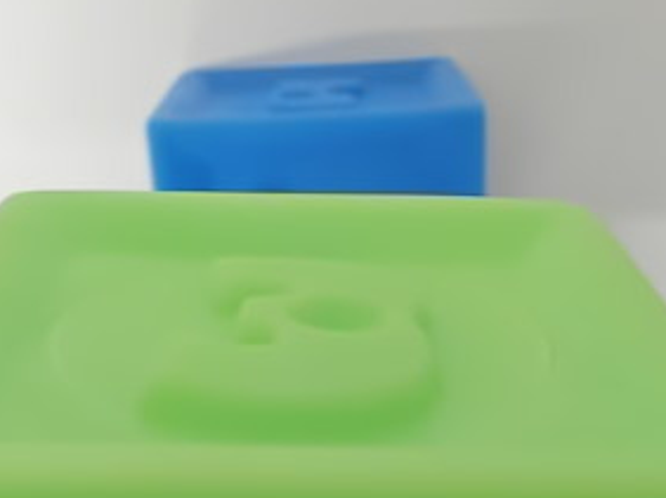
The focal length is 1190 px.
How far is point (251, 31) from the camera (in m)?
0.236
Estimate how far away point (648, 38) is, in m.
0.236
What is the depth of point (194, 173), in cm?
19.3
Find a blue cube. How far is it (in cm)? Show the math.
Location: (367, 126)
Edge pixels: (149, 126), (482, 126)
Size in the image = 482 − 149 = 333 px
Real size ≈ 5.3 cm
Depth = focal length × real size / size in the image = 1190 × 5.3 / 333 = 18.9 cm
